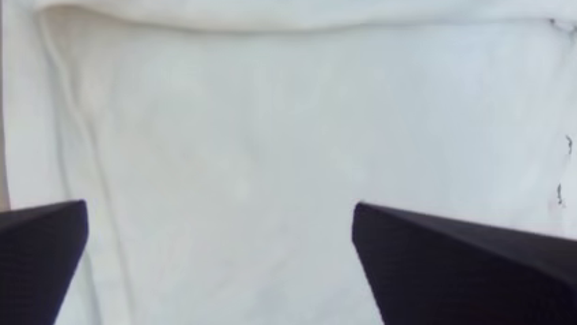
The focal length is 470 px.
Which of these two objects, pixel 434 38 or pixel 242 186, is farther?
pixel 434 38

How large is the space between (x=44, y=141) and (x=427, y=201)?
0.836ft

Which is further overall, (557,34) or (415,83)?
(557,34)

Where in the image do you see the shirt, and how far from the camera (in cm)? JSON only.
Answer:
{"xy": [251, 127], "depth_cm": 25.7}

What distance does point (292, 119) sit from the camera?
26.9 centimetres

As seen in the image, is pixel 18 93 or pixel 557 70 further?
pixel 557 70

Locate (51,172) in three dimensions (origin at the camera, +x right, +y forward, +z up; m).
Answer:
(-0.114, 0.207, -0.008)

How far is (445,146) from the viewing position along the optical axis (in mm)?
338

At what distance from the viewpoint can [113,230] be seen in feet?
0.74

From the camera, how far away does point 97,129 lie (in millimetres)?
217

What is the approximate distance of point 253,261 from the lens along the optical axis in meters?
0.27

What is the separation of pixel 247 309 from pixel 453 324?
20.5 cm

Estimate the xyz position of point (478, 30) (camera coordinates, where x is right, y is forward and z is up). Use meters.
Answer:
(0.158, 0.353, 0.101)

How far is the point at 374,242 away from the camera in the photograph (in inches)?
4.09

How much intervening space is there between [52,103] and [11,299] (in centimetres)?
15.8

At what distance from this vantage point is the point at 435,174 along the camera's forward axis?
33.4 centimetres

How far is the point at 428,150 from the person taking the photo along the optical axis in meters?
0.33

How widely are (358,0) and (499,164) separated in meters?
0.20
